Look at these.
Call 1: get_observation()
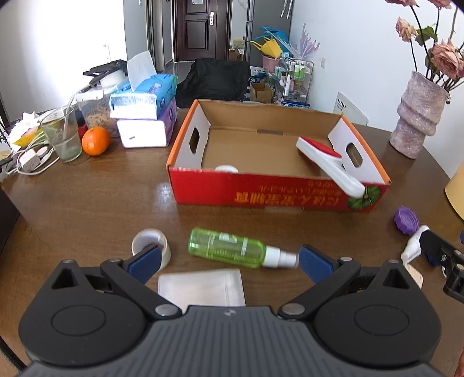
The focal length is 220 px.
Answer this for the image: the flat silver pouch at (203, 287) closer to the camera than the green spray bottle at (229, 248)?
Yes
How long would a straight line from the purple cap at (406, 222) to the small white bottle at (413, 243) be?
Approximately 1.9 inches
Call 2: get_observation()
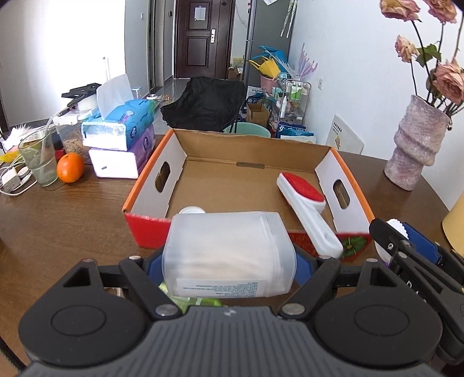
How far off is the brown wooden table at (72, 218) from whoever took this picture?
Approximately 11.7 inches
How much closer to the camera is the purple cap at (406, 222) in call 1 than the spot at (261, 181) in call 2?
5.1 inches
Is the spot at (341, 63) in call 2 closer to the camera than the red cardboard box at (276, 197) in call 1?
No
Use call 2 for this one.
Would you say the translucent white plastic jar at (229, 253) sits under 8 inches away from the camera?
Yes
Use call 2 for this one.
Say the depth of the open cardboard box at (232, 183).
Approximately 15.6 inches
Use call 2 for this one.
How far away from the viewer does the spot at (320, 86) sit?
Approximately 59.9 inches
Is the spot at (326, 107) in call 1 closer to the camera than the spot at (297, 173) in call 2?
No
